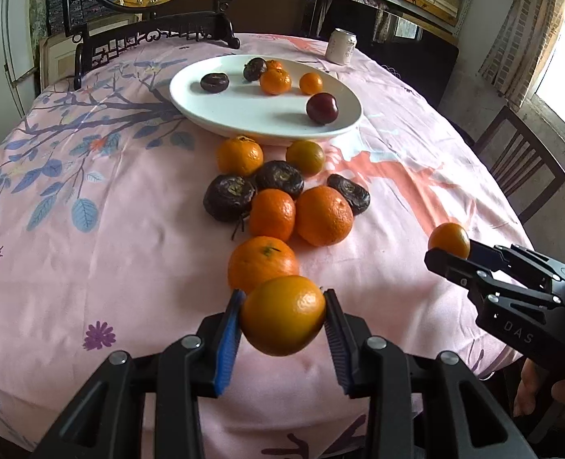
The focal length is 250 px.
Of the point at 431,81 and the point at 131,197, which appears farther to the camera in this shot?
the point at 431,81

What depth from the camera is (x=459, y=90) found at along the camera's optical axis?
1.144 metres

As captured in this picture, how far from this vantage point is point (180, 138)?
0.245 metres

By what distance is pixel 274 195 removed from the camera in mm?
174

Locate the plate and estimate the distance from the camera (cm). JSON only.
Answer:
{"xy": [209, 107], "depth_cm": 28.0}

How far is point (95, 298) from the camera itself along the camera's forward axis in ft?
0.451

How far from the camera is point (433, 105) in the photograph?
1293mm

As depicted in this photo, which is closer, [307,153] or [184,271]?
[184,271]

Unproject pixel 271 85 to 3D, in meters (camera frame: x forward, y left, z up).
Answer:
(0.306, 0.015, 0.198)

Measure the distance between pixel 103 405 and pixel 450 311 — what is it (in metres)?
0.233

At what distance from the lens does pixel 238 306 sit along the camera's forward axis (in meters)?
0.103

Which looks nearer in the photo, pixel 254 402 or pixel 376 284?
pixel 254 402

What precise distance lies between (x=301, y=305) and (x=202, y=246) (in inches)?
4.24

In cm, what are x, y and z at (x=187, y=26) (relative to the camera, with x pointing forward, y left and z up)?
(42.2, 22.7, 48.7)

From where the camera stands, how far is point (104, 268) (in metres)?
0.152

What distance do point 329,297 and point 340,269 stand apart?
0.086 meters

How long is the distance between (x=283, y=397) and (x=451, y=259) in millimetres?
143

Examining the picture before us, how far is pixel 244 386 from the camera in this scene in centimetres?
12.5
